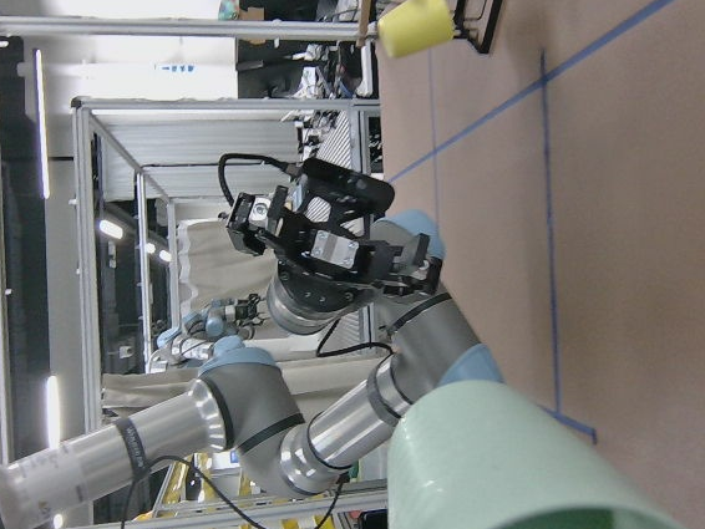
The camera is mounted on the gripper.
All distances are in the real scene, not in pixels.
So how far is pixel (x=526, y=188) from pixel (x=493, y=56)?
20.7 cm

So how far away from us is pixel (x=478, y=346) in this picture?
53.7 cm

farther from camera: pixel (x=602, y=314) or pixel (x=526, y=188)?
pixel (x=526, y=188)

